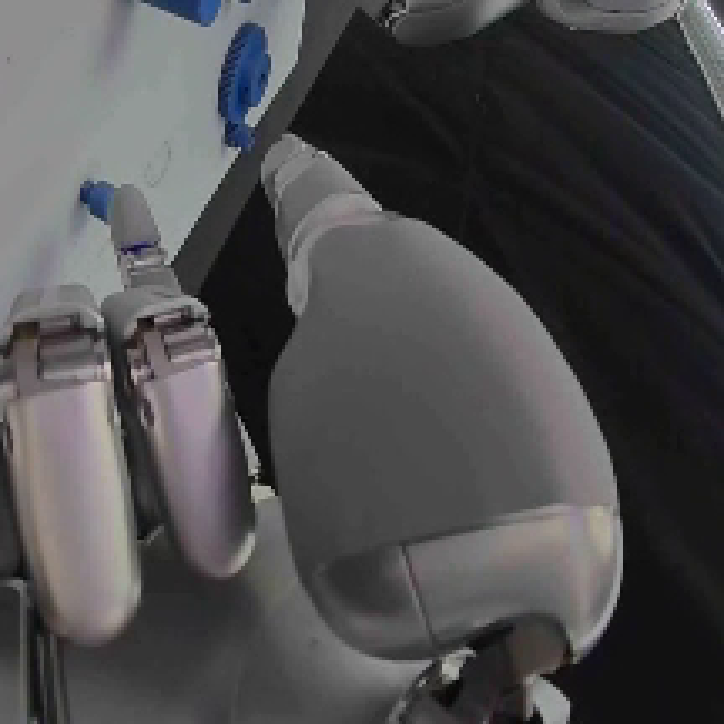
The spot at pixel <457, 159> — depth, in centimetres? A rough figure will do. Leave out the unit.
104
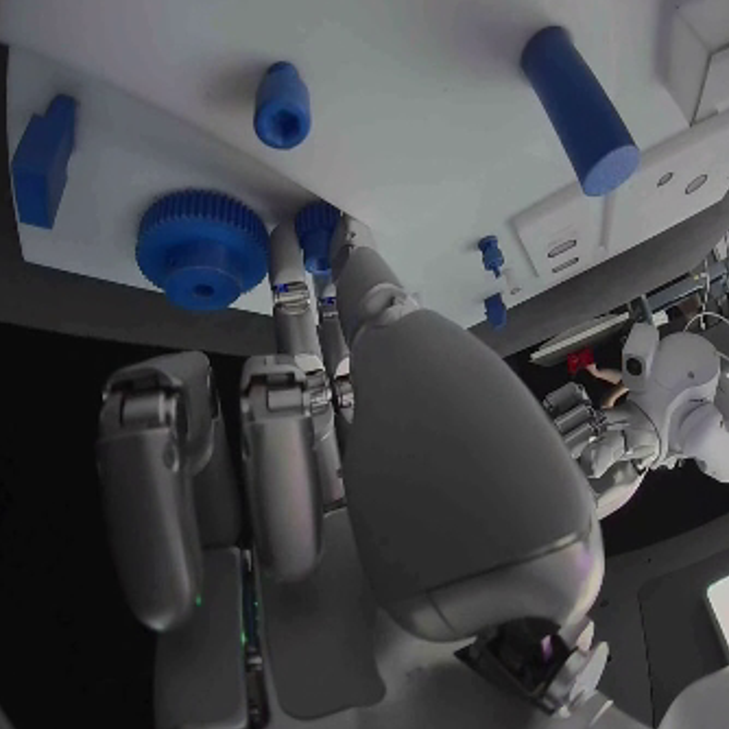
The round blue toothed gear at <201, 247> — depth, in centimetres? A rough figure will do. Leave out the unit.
10
